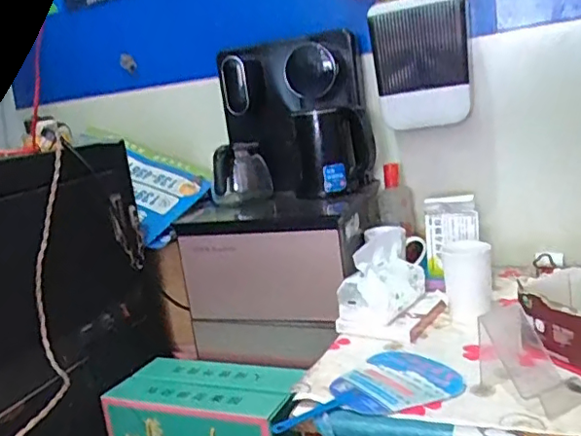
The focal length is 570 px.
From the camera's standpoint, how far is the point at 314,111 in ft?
3.366

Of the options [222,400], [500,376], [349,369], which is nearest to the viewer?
[500,376]

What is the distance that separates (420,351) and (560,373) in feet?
0.622

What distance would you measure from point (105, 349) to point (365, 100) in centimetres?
65.6

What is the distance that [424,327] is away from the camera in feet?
3.017

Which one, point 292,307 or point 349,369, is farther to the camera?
point 292,307

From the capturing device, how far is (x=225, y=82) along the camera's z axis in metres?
1.121

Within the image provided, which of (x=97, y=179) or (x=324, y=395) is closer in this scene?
(x=324, y=395)

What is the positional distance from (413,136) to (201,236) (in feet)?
1.408

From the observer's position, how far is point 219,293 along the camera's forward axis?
3.400ft

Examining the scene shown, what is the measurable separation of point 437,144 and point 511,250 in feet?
1.276

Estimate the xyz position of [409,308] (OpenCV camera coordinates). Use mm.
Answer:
(192, 147, 932)

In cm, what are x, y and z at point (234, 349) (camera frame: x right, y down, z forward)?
(-10.6, 24.7, 107.5)

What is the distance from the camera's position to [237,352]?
107.6 cm

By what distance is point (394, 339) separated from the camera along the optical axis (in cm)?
88.0

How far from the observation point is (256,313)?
1.022 metres

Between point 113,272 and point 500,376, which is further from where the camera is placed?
point 113,272

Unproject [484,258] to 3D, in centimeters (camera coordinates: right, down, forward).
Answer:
(30.2, 6.3, 89.5)

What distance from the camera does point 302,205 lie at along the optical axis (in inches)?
43.80

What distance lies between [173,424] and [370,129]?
616mm

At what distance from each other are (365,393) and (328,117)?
50.1 cm

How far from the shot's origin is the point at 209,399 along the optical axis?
933mm

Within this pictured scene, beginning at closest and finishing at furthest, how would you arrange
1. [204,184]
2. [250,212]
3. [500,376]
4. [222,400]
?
[500,376] → [222,400] → [250,212] → [204,184]
